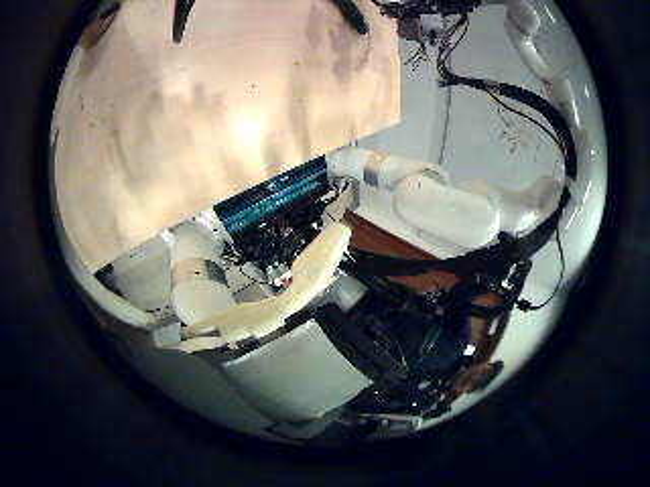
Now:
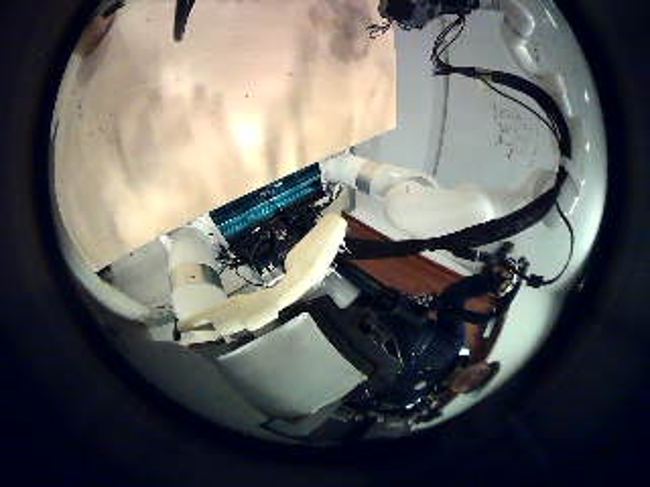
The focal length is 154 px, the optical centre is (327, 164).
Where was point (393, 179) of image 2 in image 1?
[400, 171]
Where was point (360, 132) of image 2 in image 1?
[363, 128]
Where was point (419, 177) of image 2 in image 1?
[427, 169]
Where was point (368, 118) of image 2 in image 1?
[371, 114]
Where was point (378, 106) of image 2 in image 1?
[383, 100]
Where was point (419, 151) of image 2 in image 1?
[423, 146]
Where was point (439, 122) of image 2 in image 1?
[443, 117]
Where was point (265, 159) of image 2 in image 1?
[270, 151]
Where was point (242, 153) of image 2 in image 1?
[247, 144]
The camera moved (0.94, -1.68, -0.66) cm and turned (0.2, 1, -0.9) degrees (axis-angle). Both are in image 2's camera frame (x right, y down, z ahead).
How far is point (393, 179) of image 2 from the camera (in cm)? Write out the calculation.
In image 1: (400, 171)
Lens distortion: small
Corrected for the turn = (400, 171) rotated by (-0.2, -1, 0.9) degrees = (397, 173)
Shift in y = 173 - 179 = -6 px, too small to triangulate
Depth ≈ 35.0 cm
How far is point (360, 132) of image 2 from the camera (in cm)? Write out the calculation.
In image 1: (363, 128)
Lens distortion: small
Corrected for the turn = (363, 128) rotated by (-0.2, -1, 0.9) degrees = (361, 129)
Shift in y = 129 - 132 = -3 px, too small to triangulate
Depth ≈ 49.8 cm
